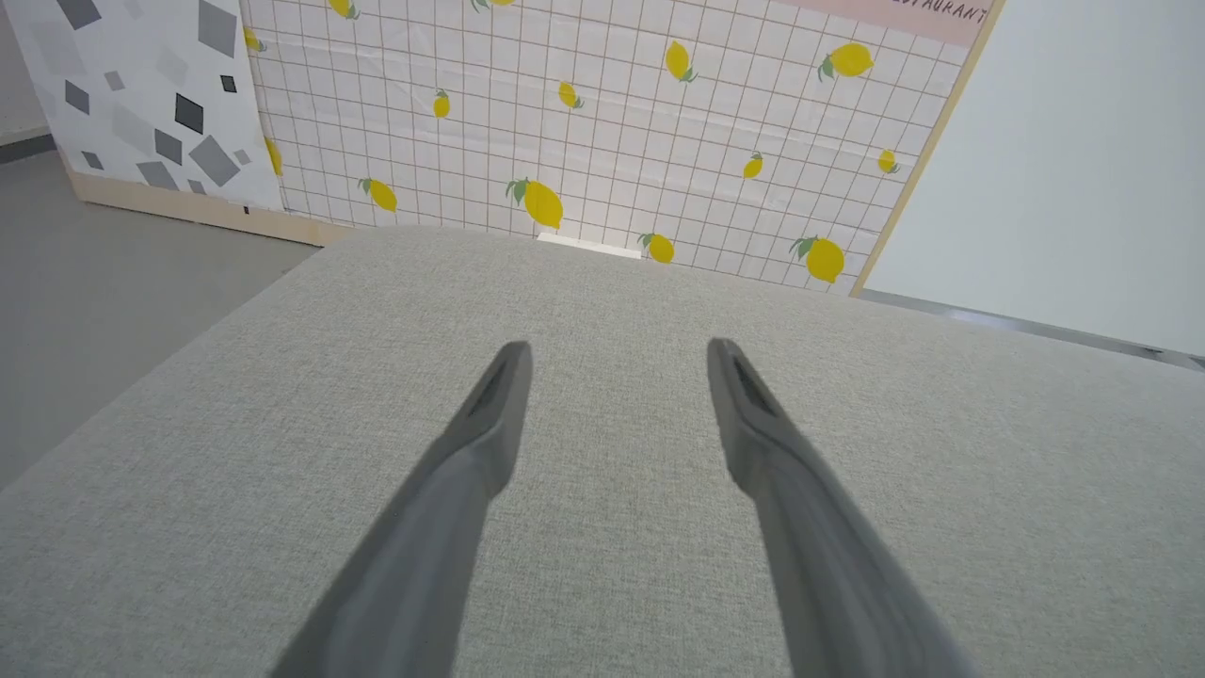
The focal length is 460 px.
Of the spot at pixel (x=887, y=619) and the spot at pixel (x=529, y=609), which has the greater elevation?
the spot at pixel (x=887, y=619)

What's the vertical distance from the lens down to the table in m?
0.193 m

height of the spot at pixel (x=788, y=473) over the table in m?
0.129 m

